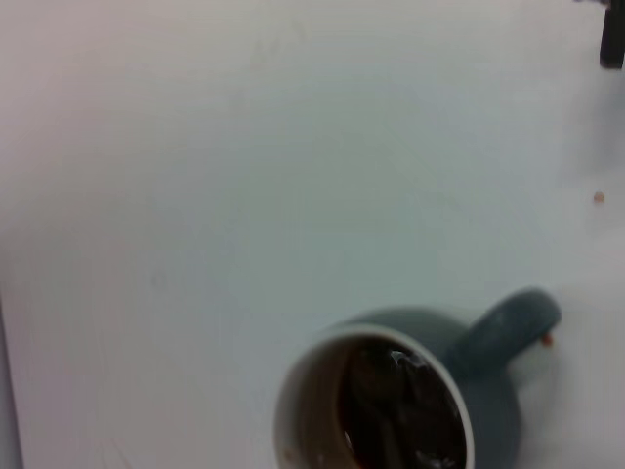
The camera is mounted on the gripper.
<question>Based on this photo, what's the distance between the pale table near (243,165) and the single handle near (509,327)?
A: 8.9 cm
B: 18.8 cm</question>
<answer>B</answer>
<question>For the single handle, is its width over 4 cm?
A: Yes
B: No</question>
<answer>B</answer>
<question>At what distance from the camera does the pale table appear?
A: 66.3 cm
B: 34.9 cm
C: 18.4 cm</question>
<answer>B</answer>
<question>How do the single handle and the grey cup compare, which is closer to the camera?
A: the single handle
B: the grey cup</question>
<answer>A</answer>
